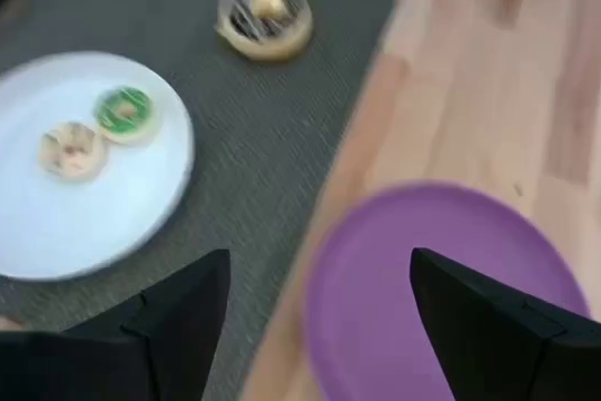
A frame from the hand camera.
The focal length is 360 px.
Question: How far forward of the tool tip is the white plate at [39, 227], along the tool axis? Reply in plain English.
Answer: Approx. 156 mm.

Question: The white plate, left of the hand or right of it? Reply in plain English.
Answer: Left, that's it.

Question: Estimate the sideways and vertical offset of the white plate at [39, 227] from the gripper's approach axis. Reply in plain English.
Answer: It's 205 mm to the left and 55 mm down in the gripper's frame.

